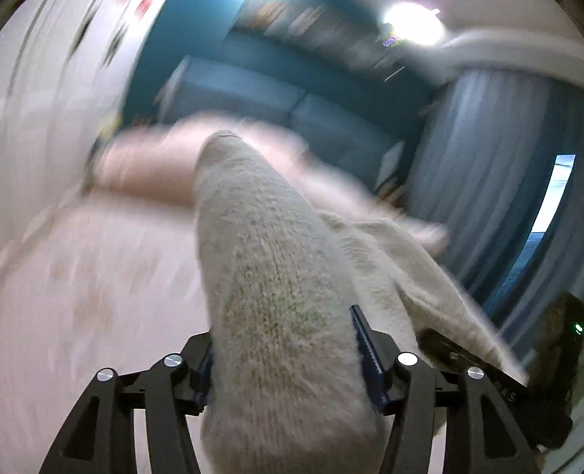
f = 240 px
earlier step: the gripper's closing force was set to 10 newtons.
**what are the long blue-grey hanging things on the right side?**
they look like curtains beside a window.

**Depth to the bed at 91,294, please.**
Approximately 12.1 inches

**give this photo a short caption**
gripper lifting fabric in a bedroom

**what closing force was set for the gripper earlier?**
it was set to 10 newtons.

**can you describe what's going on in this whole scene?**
a black gripper is holding up a bunched, cream-coloured piece of soft fabric. behind it is a blurry bedroom with a pale bed, a teal wall and blue-grey curtains. a bright light shines near the top.

